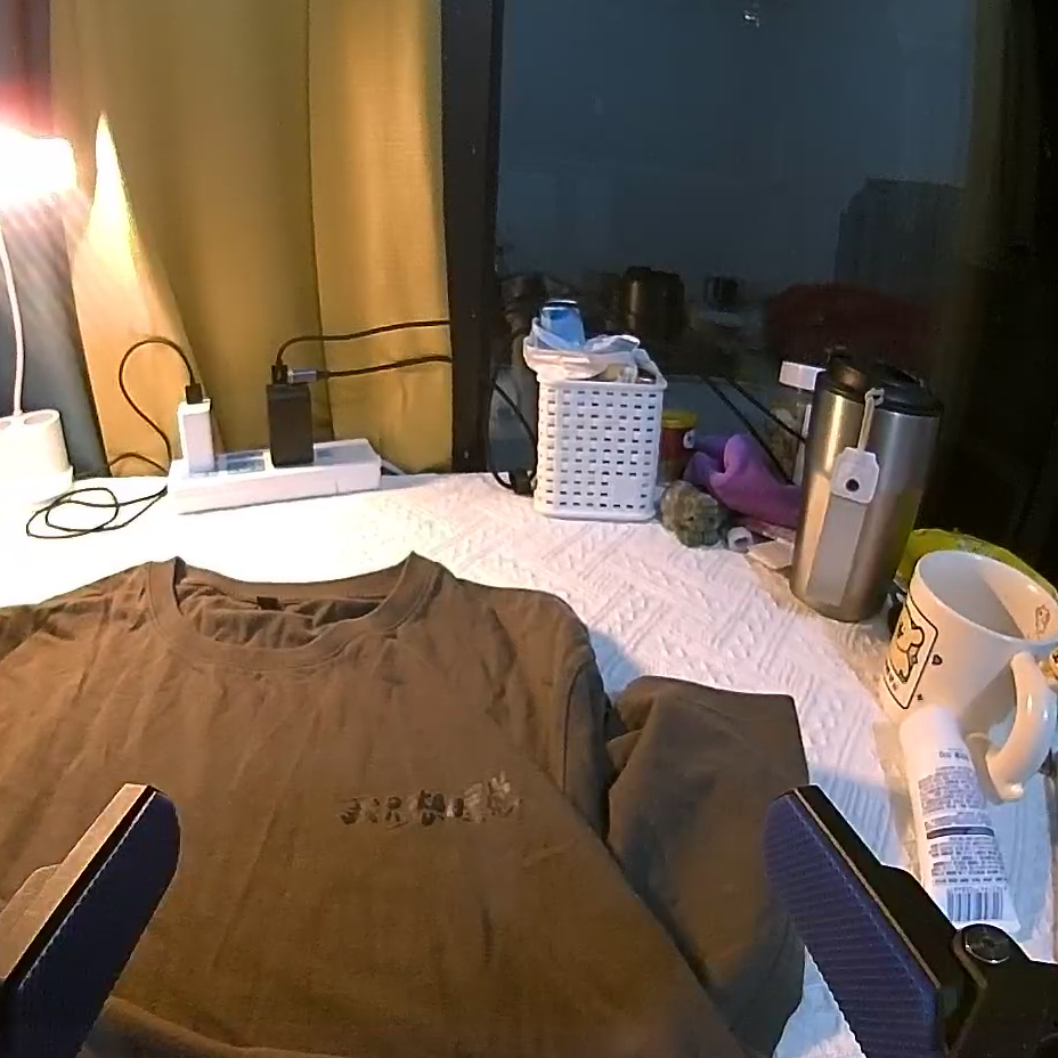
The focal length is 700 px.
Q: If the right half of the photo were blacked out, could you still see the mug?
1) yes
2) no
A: 2)
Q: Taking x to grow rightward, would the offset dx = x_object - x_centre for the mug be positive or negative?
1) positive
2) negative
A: 1)
